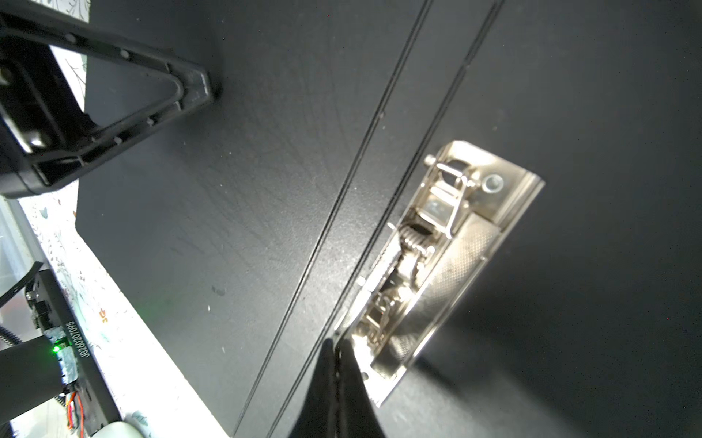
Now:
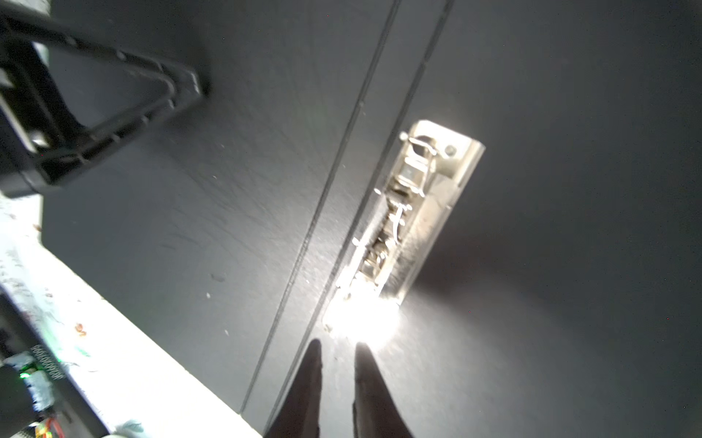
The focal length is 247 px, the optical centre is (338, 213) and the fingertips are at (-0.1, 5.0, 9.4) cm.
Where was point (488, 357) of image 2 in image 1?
out of view
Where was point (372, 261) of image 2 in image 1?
[379, 307]
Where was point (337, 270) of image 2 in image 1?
[340, 308]
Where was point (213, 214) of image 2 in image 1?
[218, 224]
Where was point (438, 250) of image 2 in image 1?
[464, 310]
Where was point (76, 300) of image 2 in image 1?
[101, 287]
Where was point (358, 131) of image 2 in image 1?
[374, 148]
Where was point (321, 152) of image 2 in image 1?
[331, 169]
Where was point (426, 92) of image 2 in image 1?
[462, 108]
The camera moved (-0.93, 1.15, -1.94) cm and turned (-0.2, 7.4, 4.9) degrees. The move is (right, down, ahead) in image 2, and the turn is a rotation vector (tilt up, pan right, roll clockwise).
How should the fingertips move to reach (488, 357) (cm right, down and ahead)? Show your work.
Same point in image 1: out of view, so can't triangulate
Estimated depth ~ 10.8 cm
Right of the camera ~ 6.6 cm
Down from the camera ~ 6.0 cm
From the fingertips = (right, down, depth) - fingertips = (6.6, 6.0, 10.8) - (-0.1, 5.0, 9.4) = (6.7, 1.0, 1.4) cm
Would closing now pinch that exact spot? no
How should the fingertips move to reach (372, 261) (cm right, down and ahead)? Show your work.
Same point in image 1: (379, 307)
Lens distortion: small
Without the rotation = (379, 307) rotated by (0.2, -7.4, -4.9) degrees = (354, 302)
Shift in y = 302 - 261 = 41 px
Pixels from centre = 302 - 213 = 89 px
Depth = (focal length * move down - pixels from centre * move ahead) / shift = (247 * 1.15 - 89 * (-1.94)) / 41 = (284.05 - (-172.66)) / 41 = 456.71 / 41 = 11.1 cm
Right of the camera ~ 1.5 cm
Down from the camera ~ 2.0 cm
From the fingertips = (right, down, depth) - fingertips = (1.5, 2.0, 11.1) - (-0.1, 5.0, 9.4) = (1.6, -3.0, 1.7) cm
Would closing now pinch that exact spot? no
